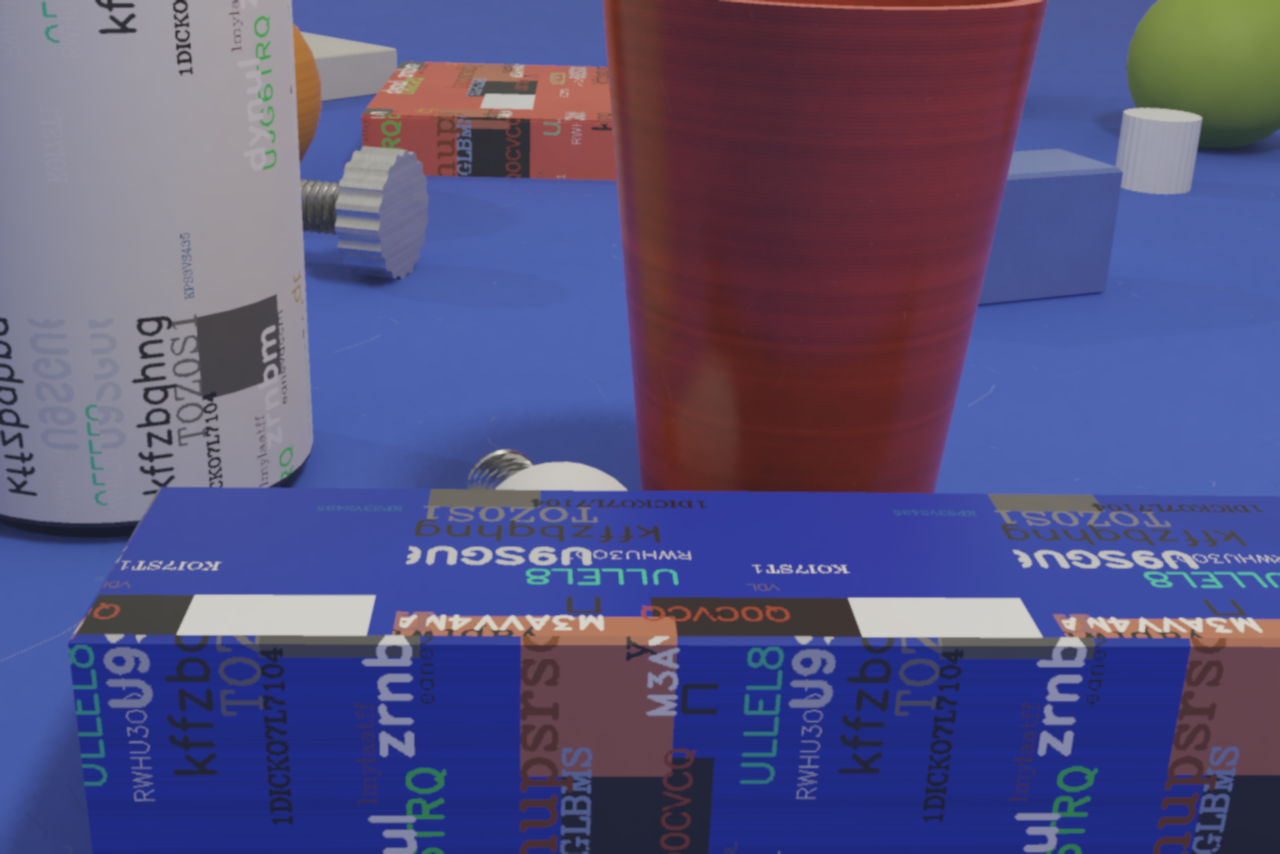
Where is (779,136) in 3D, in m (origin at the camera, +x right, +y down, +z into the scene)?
(0.021, -0.044, 0.236)

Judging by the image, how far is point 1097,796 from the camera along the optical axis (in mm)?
203

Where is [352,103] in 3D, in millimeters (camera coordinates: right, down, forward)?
(-138, -155, 739)

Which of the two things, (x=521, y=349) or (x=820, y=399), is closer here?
(x=820, y=399)

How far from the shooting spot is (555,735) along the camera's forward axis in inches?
7.69

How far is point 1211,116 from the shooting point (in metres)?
0.670

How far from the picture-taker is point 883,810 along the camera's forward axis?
0.202 m

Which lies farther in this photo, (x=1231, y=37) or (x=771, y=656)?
(x=1231, y=37)

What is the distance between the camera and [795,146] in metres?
0.236

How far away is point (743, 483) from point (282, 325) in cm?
10.1

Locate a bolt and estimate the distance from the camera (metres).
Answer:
(372,211), 0.442 metres

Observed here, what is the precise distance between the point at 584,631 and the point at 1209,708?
8.1 cm

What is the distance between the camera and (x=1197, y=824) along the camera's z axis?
205 mm

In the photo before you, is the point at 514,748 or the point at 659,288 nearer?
the point at 514,748

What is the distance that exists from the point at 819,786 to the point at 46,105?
171mm

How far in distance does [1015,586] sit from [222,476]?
160 mm

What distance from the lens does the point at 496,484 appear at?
276mm

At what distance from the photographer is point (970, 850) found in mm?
205
